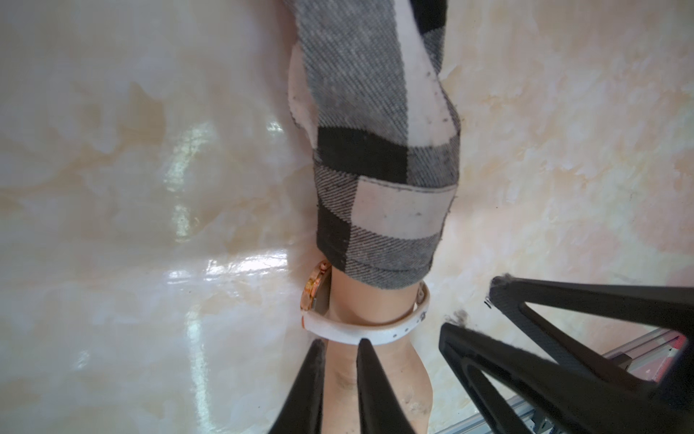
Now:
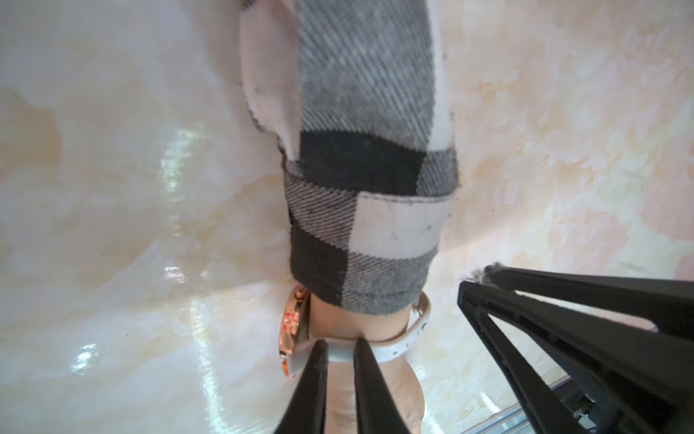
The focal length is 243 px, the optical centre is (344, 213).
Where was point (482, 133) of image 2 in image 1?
[489, 139]
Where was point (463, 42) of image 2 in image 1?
[476, 62]
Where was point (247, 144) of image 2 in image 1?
[300, 137]
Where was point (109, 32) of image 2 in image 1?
[210, 45]
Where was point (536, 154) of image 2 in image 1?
[535, 160]
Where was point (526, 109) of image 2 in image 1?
[527, 120]
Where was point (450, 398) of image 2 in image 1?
[451, 383]
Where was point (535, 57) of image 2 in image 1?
[535, 76]
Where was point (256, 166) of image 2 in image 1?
[305, 155]
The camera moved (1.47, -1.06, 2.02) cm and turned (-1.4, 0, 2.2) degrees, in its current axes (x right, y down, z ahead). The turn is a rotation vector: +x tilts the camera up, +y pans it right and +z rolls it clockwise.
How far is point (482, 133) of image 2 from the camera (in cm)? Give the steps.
In image 1: (489, 139)
Lens distortion: small
Corrected for the turn = (489, 139) rotated by (1.4, 0, -2.2) degrees = (487, 127)
Disparity in y = 127 − 133 = -6 px, too small to triangulate
Depth by eye ≈ 12.8 cm
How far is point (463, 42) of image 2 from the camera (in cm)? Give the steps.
In image 1: (476, 62)
Lens distortion: small, but non-square pixels can throw off triangulation
Depth by eye ≈ 10.8 cm
